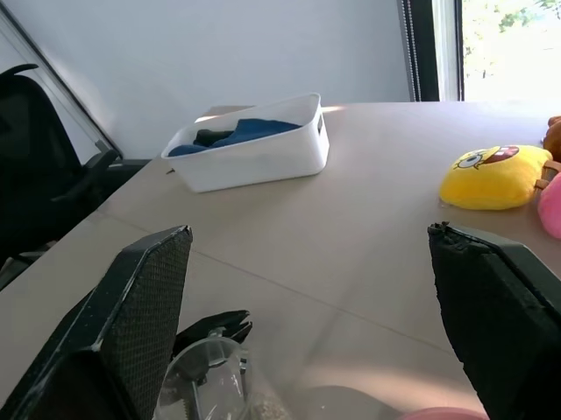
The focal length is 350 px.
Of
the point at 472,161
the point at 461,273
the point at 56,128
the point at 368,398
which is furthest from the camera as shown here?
the point at 56,128

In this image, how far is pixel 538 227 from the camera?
12.78 inches

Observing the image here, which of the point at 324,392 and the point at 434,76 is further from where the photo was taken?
the point at 434,76

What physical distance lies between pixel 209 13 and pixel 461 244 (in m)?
0.949

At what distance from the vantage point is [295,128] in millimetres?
525

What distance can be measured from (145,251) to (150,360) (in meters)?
0.022

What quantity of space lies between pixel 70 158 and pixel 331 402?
1093mm

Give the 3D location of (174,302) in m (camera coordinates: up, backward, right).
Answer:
(-0.023, -0.086, -0.025)

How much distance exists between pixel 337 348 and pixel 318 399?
1.85 inches

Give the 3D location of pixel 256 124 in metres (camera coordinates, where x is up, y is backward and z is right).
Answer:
(0.135, -0.550, -0.030)

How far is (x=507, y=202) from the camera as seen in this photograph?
13.31 inches

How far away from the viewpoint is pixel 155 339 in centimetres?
7.3

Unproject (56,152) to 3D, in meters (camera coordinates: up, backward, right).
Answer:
(0.179, -1.070, -0.677)

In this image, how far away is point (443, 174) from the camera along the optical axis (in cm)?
42.2

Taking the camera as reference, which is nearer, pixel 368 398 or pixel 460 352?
pixel 460 352

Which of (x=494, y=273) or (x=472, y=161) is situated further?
(x=472, y=161)

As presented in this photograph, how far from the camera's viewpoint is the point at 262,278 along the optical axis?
413mm

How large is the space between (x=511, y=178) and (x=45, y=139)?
119.3 cm

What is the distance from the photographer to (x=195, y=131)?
2.022 ft

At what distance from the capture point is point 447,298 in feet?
0.290

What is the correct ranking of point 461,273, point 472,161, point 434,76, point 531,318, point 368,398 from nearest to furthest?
1. point 531,318
2. point 461,273
3. point 368,398
4. point 472,161
5. point 434,76

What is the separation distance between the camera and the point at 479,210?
36.8cm

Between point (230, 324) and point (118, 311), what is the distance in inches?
10.48
